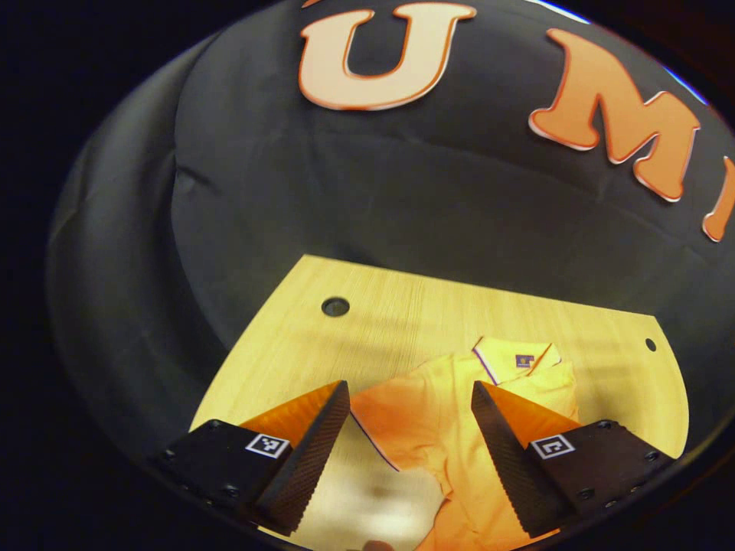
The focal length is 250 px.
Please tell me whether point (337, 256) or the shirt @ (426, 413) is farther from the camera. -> Point (337, 256).
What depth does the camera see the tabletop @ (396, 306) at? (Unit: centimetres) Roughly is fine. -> About 50 centimetres.
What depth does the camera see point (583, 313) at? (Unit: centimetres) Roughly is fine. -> About 43 centimetres.
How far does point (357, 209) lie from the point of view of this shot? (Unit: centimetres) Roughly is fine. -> About 50 centimetres.
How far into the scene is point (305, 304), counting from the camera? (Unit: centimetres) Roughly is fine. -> About 51 centimetres.
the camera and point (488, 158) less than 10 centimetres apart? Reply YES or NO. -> NO.
